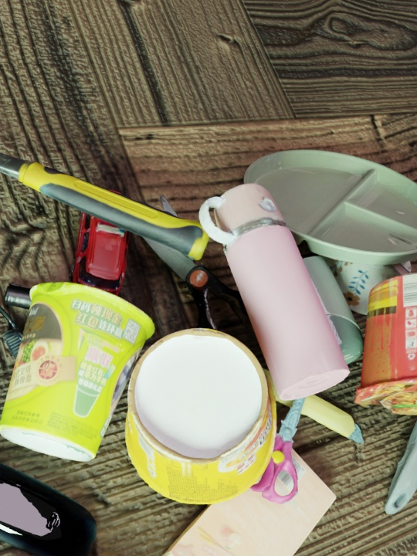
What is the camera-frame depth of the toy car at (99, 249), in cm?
69.1
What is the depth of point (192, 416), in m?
0.54
